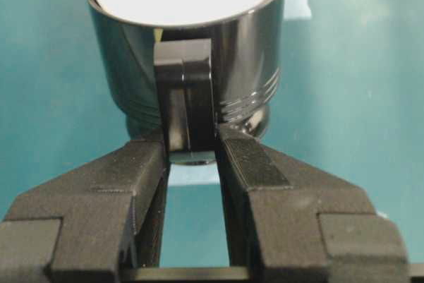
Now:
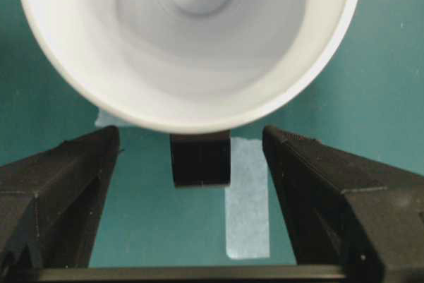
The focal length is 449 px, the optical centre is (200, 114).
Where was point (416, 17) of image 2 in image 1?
[382, 87]
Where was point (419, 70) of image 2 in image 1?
[388, 129]
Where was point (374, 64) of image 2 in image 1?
[351, 126]
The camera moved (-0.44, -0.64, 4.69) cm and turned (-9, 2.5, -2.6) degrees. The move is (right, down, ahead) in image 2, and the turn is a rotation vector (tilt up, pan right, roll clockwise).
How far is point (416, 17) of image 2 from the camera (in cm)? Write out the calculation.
Same point in image 1: (382, 87)
Lens distortion: small
Without the rotation = (382, 87) rotated by (9, -2.5, 2.6) degrees = (366, 24)
Disparity in x = 366 − 416 = -50 px
Pixels from centre = 366 − 200 = 166 px
Depth = (focal length × move right − pixels from centre × move ahead) / disparity = (449 × (-0.44) − 166 × 4.69) / (-50) = (-197.56 − 778.54) / (-50) = -976.1 / (-50) = 19.5 cm
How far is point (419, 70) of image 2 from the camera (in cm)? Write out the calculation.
Same point in image 1: (388, 129)
Lens distortion: small
Without the rotation = (388, 129) rotated by (9, -2.5, 2.6) degrees = (367, 67)
Disparity in x = 367 − 419 = -52 px
Pixels from centre = 367 − 200 = 167 px
Depth = (focal length × move right − pixels from centre × move ahead) / disparity = (449 × (-0.44) − 167 × 4.69) / (-52) = (-197.56 − 783.23) / (-52) = -980.79 / (-52) = 18.9 cm
